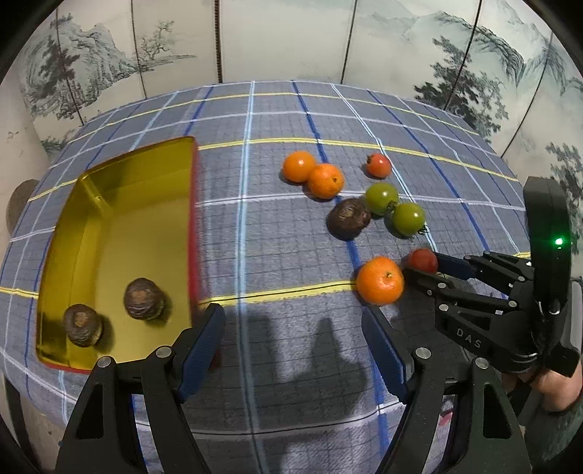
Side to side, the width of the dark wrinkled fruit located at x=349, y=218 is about 1.7 in.
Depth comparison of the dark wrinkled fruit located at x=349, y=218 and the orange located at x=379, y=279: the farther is the dark wrinkled fruit.
